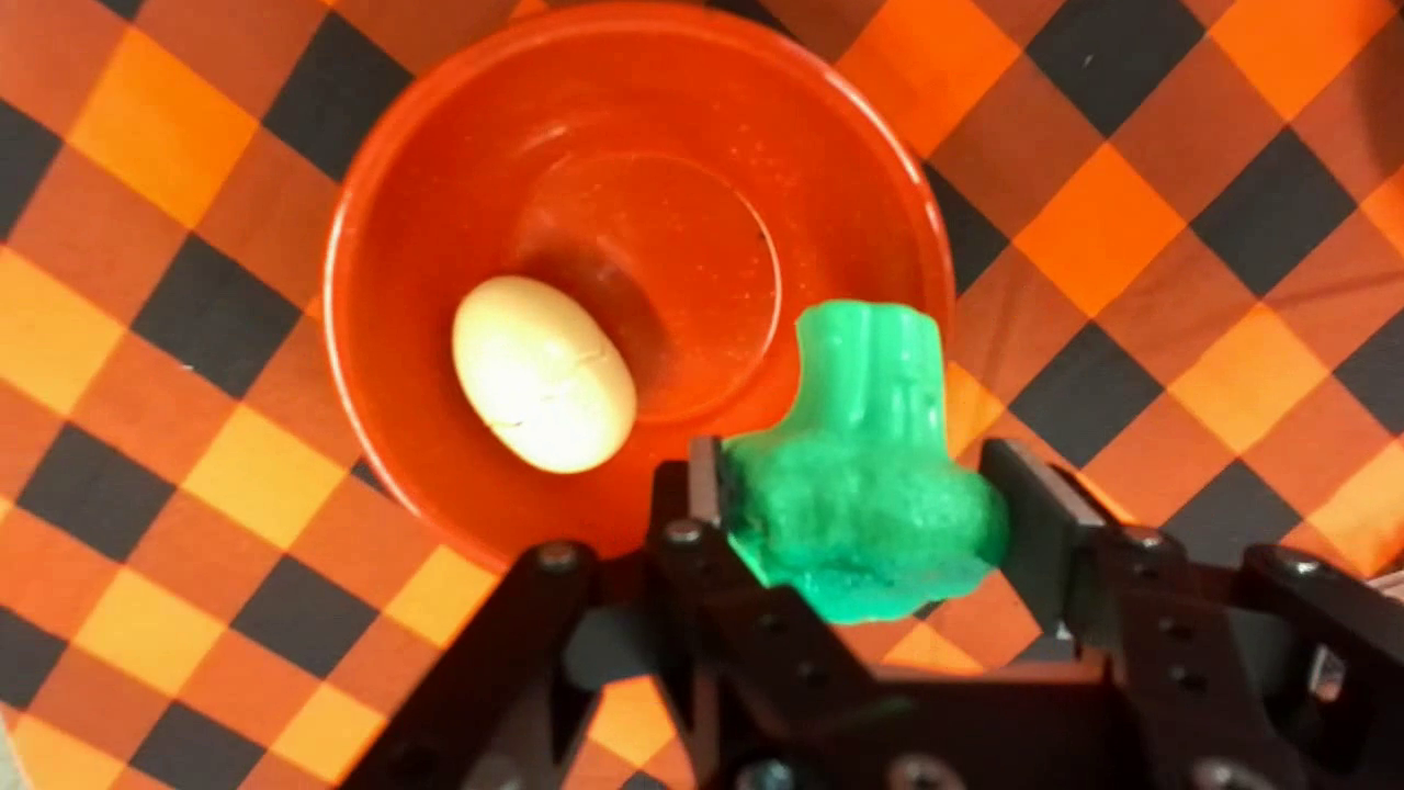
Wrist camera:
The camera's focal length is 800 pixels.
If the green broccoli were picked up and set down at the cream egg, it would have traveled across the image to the left.
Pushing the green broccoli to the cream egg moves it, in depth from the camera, farther
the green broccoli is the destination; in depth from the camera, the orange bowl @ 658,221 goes closer
